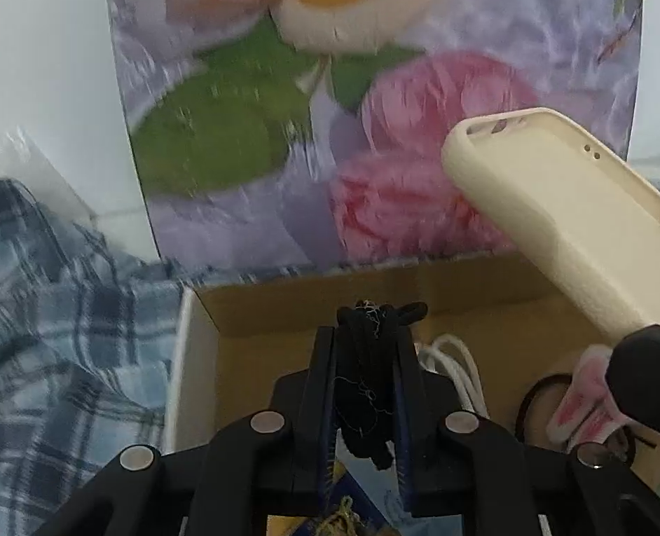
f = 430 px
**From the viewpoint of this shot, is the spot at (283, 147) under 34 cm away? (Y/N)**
Y

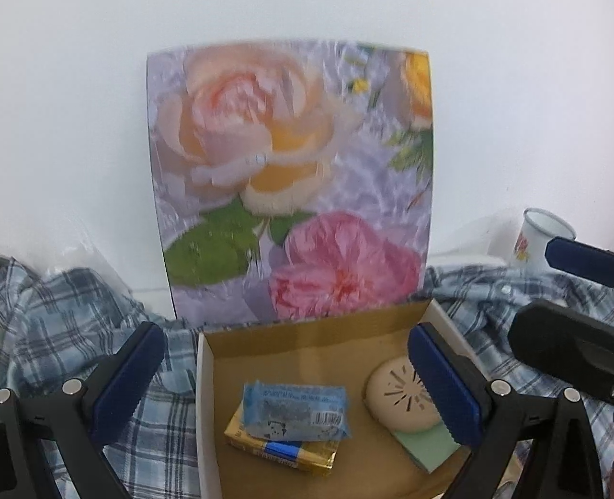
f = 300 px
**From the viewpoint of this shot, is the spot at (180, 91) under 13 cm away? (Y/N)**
N

